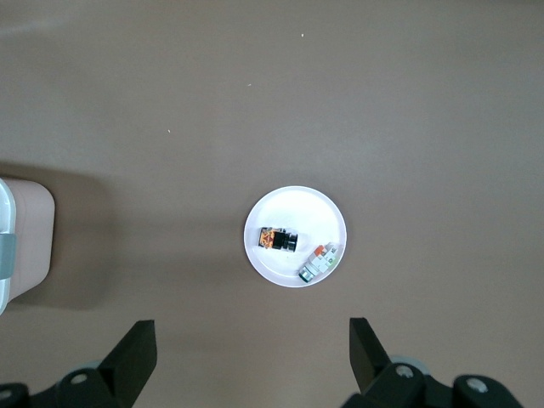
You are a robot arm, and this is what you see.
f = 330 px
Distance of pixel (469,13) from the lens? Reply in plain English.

That's 581 millimetres.

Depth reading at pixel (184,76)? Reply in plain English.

Maybe 588 millimetres.

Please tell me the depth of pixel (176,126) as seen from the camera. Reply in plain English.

It's roughly 595 millimetres from the lens.

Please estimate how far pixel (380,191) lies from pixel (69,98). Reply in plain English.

Best guess: 591 millimetres.

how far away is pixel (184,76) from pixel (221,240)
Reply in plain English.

I'd say 306 millimetres.

